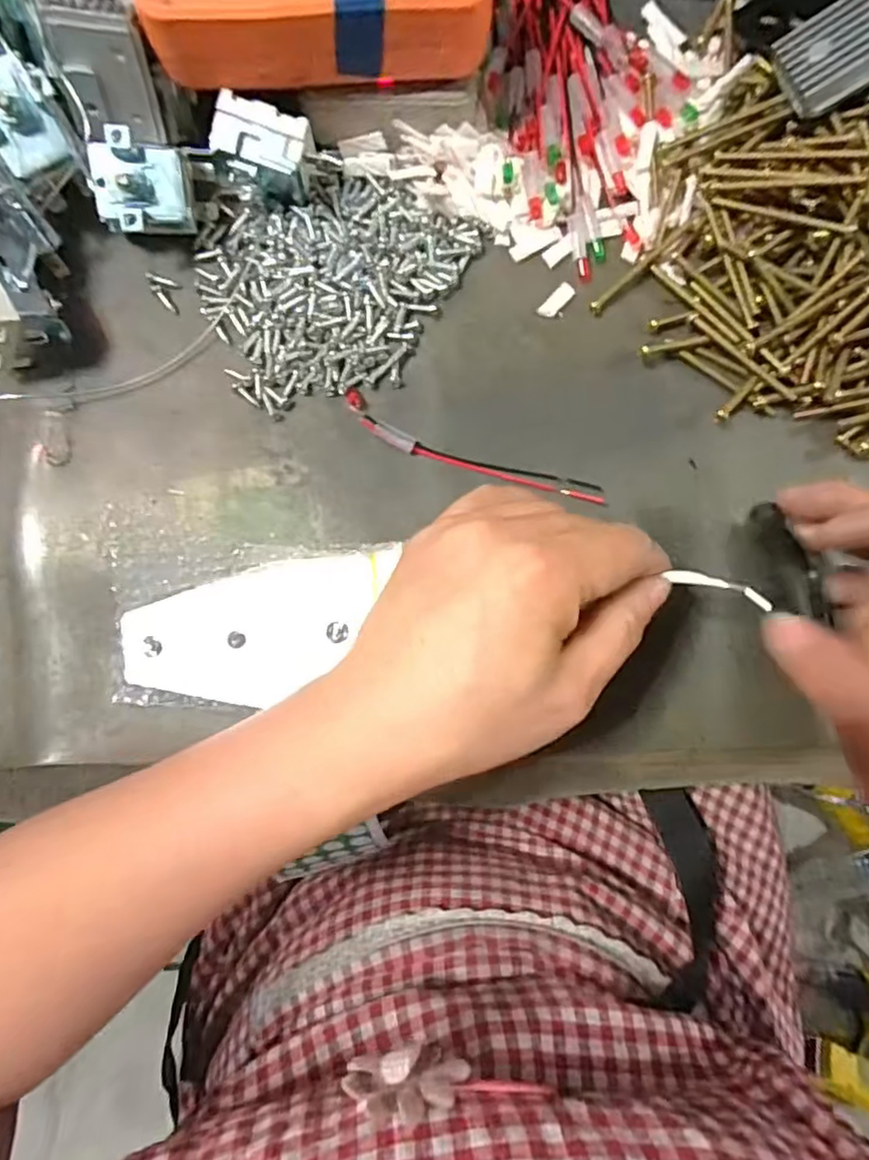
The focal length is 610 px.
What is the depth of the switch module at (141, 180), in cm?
24.8
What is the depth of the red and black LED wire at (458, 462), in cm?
26.2
